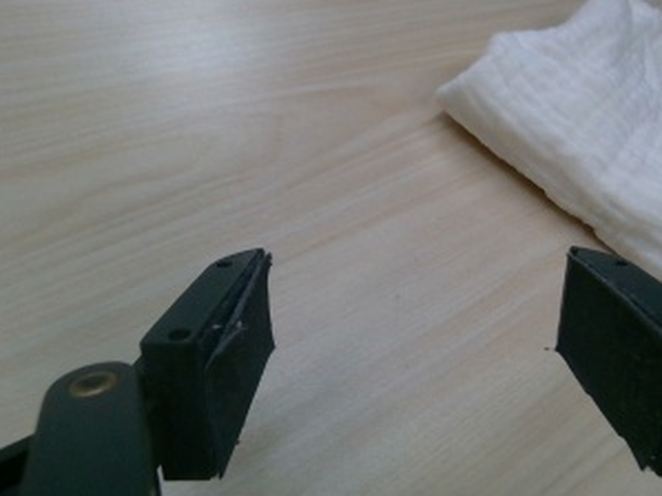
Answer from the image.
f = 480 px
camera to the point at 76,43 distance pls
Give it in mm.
That's 210 mm.
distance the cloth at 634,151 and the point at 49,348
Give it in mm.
Straight line: 232 mm.
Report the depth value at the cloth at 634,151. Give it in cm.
The camera is 20.0 cm from the cloth at 634,151.
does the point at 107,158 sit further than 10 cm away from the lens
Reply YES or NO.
YES
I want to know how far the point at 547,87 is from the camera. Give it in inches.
7.8 in or so.
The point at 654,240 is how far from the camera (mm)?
About 188 mm.
